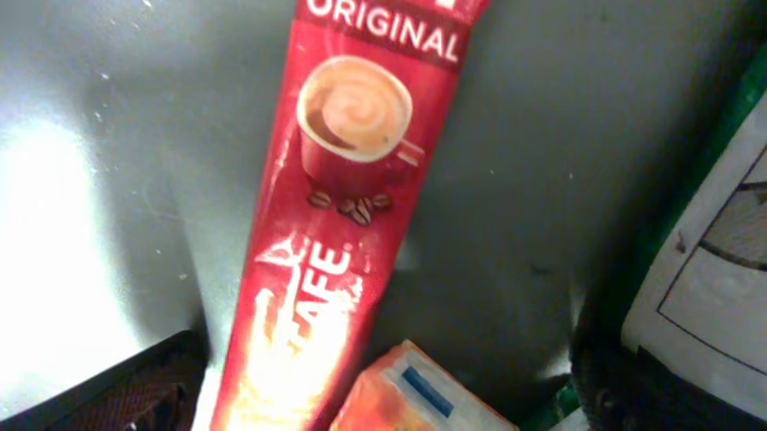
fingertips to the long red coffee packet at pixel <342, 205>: 1.7 inches
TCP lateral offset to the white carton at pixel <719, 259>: 2.4 inches right
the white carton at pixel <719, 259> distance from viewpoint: 2.7 inches
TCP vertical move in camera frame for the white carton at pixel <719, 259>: Up
